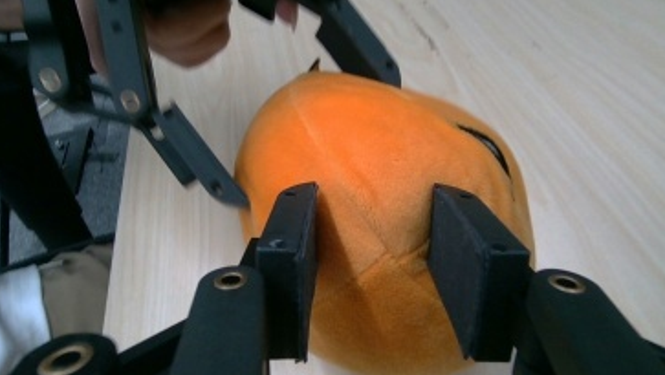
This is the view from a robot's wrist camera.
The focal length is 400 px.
From the lens, pixel x=152, y=169 is about 286 mm away.
Checking pixel x=519, y=30 against the plush near x=378, y=224, the one with less depth is the plush near x=378, y=224.
From the viewpoint of this photo, pixel x=83, y=141 is 1343 mm away.
Measured from the camera, pixel x=383, y=30 is 374 mm away.
The estimated depth of pixel x=385, y=147 from the camera is 102 mm.
